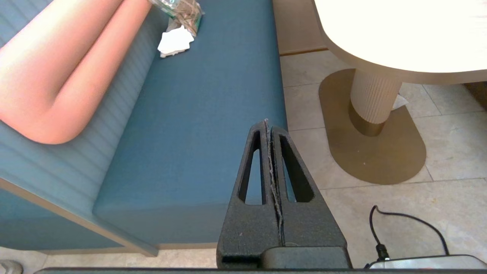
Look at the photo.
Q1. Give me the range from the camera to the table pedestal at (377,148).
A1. approximately 42.4 inches

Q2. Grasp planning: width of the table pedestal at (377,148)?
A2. approximately 16.2 inches

